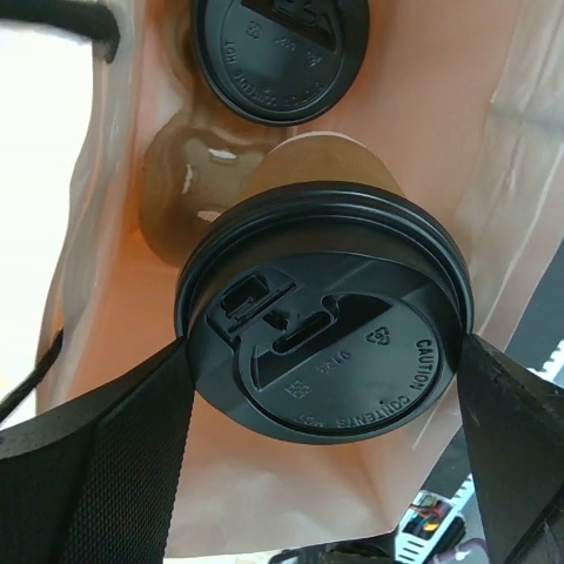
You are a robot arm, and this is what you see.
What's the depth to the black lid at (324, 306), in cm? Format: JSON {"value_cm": 13.2}
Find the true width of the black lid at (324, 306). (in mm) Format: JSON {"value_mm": 82}
